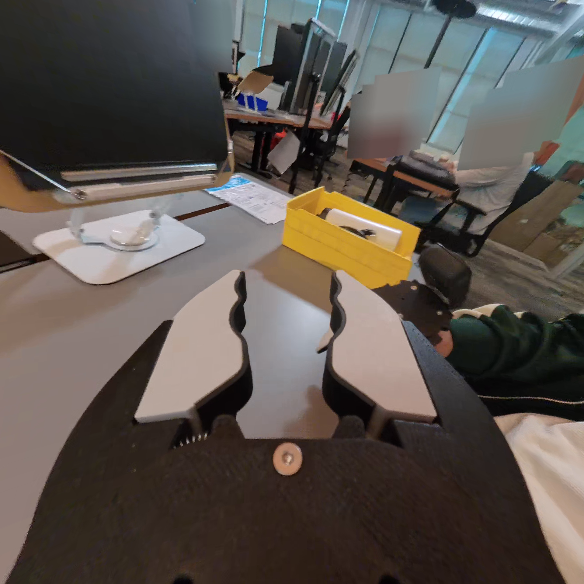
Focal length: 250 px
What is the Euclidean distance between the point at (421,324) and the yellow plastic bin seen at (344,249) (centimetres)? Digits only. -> 26.9
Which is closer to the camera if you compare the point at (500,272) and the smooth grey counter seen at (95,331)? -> smooth grey counter seen at (95,331)
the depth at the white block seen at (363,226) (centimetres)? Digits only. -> 60.4
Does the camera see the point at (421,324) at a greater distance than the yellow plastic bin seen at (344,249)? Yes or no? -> no
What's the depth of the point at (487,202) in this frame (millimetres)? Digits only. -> 1758
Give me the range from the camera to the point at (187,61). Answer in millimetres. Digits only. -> 350
